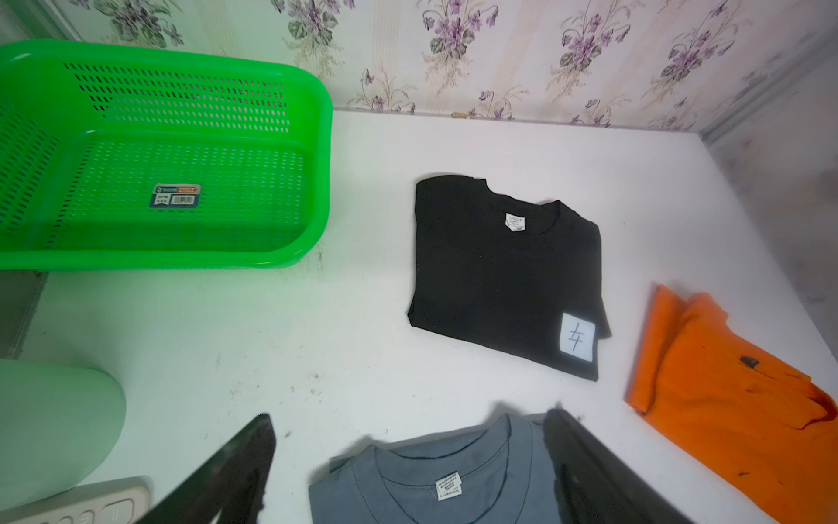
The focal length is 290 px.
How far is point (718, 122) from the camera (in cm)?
66.7
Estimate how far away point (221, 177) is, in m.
0.407
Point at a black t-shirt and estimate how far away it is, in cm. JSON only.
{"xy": [507, 293], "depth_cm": 40.7}
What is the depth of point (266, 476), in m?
0.089
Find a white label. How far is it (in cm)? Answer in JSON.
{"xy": [577, 332], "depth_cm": 40.6}
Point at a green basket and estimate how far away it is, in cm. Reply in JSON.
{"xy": [126, 126], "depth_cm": 40.1}
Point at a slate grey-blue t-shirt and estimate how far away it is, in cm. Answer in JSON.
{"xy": [382, 488], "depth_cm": 29.4}
